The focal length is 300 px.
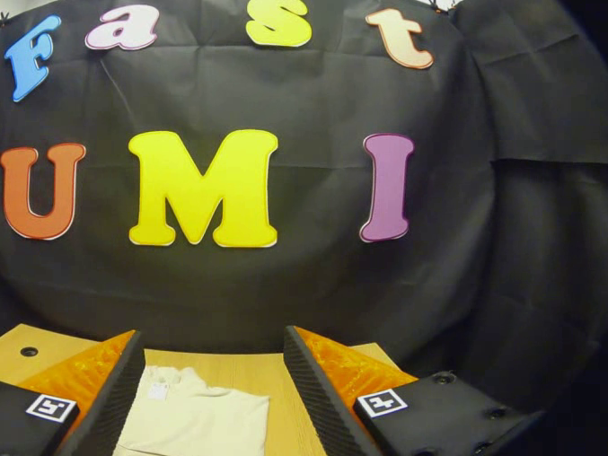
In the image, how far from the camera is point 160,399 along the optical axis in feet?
1.32

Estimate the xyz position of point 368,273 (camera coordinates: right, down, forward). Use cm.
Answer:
(17.8, 13.5, 75.0)

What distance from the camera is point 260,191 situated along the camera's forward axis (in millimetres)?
629

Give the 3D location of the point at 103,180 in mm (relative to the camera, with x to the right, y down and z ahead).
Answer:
(-455, -123, 537)

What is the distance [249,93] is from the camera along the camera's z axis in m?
0.58

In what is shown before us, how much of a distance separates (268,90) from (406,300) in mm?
744

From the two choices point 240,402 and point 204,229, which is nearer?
point 240,402

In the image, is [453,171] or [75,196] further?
[453,171]

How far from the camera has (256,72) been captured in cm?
57.5

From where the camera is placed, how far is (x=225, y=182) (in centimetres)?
60.6

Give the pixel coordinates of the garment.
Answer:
[194,437]

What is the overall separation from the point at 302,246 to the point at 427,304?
0.50 metres

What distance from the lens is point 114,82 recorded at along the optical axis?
0.48 meters

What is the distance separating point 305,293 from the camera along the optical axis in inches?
28.11

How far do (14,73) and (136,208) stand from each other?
23.52 inches

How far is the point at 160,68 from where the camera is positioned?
1.666 feet

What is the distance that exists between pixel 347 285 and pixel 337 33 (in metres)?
0.75
